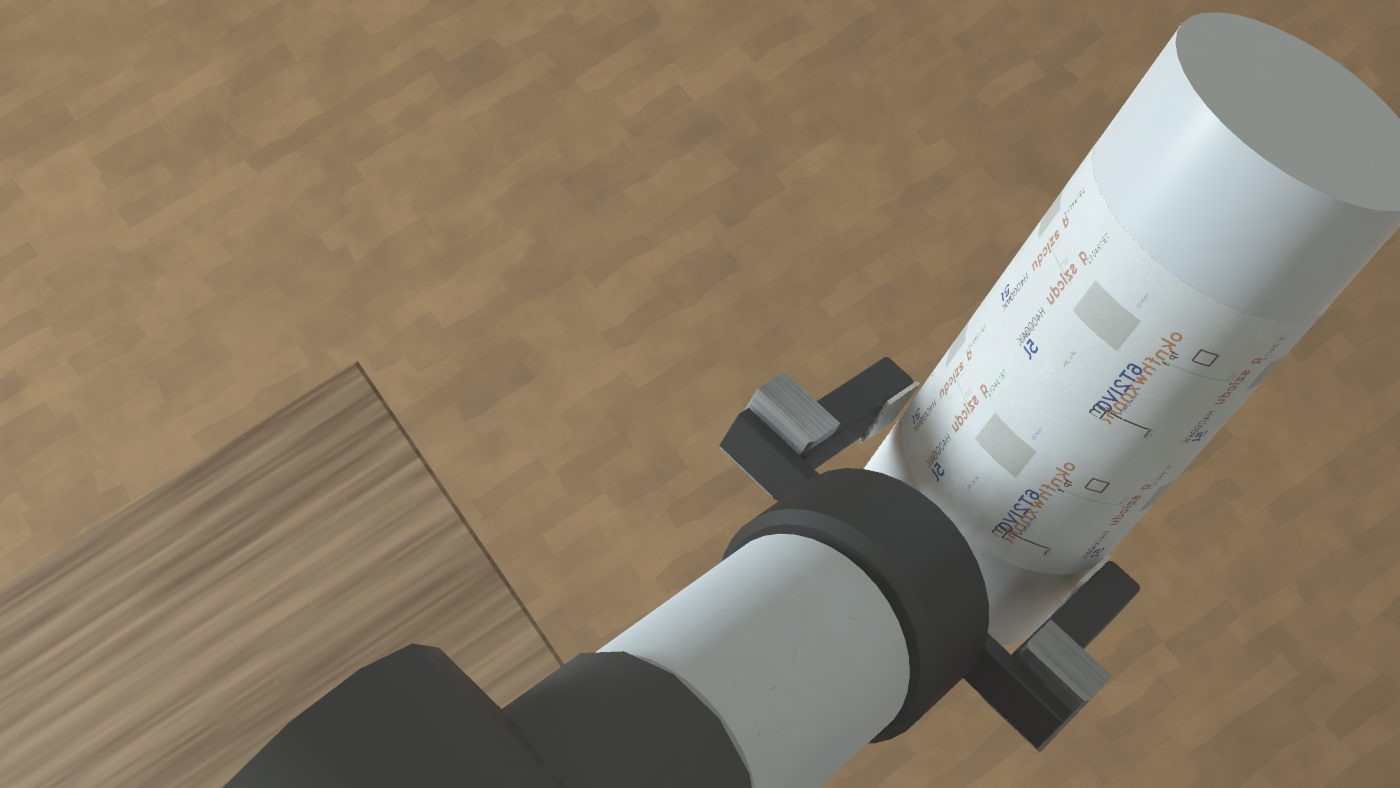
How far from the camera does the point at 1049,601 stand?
1.874 feet

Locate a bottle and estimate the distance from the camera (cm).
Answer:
(1149, 304), 48.9 cm

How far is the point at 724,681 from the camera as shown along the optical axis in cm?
43.7

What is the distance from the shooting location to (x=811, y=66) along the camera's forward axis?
1968mm

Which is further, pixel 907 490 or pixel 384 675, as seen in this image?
pixel 907 490

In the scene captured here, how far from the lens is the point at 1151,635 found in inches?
69.21

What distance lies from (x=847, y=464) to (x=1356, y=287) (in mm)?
544

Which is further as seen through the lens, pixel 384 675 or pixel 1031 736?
pixel 1031 736

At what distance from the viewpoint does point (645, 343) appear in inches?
73.33

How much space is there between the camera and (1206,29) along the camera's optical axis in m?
0.49

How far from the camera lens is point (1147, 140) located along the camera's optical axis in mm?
481

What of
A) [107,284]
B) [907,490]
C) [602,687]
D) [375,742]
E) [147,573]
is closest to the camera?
[375,742]

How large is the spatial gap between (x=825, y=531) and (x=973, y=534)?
7.9 centimetres

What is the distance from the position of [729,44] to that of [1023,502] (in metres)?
1.50

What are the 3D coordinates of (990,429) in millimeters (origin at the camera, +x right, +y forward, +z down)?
(82, 534, 10)

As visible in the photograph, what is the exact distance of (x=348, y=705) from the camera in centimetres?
37.8

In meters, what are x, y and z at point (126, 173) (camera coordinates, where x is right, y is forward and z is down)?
(-0.588, 1.931, -0.226)

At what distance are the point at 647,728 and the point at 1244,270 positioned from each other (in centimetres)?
19.1
